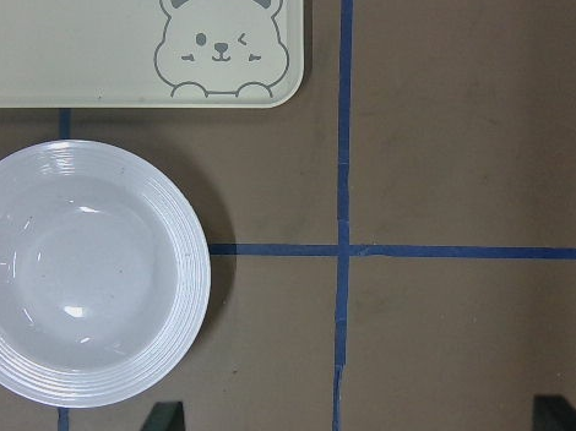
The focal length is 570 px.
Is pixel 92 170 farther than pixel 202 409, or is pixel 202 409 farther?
pixel 202 409

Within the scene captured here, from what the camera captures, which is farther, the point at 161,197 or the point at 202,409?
the point at 202,409

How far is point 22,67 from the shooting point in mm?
504

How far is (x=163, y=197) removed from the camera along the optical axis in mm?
477

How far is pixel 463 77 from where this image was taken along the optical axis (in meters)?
0.493

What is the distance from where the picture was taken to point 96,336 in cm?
50.9

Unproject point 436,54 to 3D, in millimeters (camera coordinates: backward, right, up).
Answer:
(-492, 130, 141)

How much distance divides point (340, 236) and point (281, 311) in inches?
3.33

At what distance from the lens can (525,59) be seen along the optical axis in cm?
49.0

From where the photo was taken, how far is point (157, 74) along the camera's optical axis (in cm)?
50.0

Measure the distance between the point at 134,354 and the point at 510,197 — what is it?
354 millimetres

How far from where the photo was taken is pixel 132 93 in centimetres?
50.2

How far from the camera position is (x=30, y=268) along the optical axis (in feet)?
1.665

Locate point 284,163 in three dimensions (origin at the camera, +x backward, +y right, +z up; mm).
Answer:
(-503, -3, 46)

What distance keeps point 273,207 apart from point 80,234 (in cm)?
17.0

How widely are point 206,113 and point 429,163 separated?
201 millimetres

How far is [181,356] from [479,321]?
10.29 inches

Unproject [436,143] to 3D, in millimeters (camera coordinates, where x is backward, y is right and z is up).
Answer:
(-496, 131, 63)

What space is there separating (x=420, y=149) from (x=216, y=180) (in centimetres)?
18.3

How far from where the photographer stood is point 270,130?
501 mm
